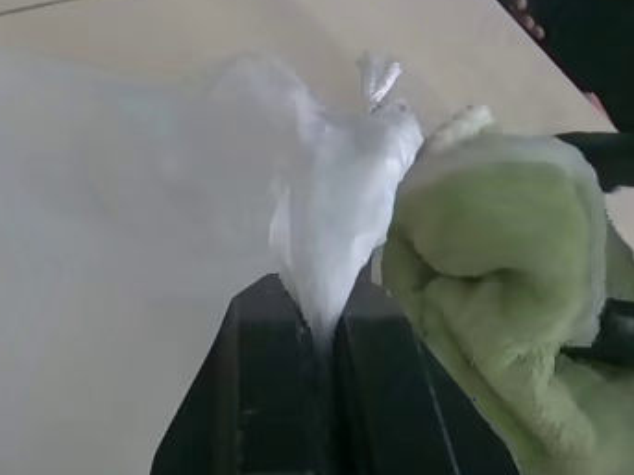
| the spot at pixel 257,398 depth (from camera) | 7 cm. |
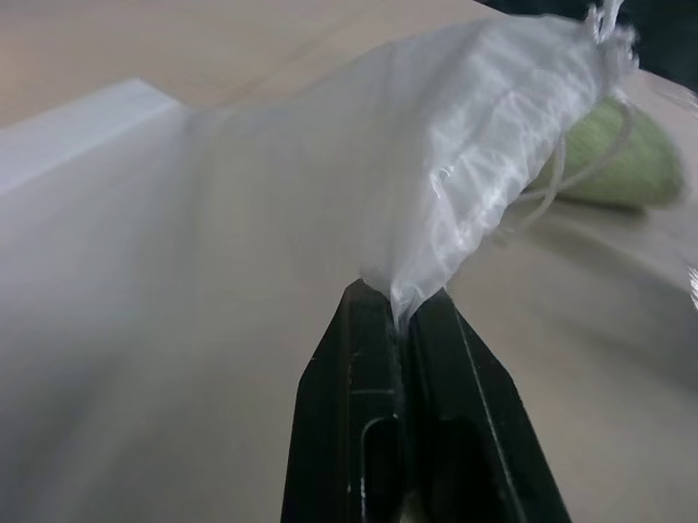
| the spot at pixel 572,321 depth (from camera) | 19 cm. |
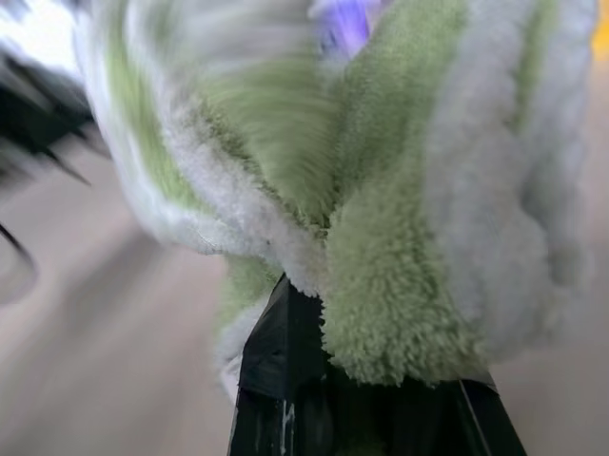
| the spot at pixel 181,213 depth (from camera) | 7 cm. |
